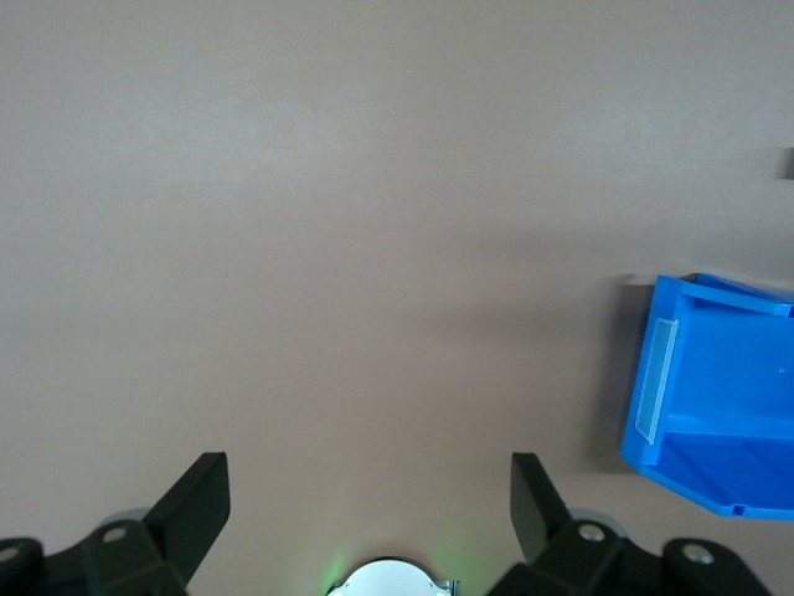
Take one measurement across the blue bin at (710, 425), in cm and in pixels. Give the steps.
Actual span ~ 27.2 cm
Edge pixels: (707, 275), (707, 508)
Apparent span = 508 - 275 = 233 px
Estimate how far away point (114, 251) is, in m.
0.603
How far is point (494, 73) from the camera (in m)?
0.546
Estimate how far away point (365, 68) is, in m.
0.547
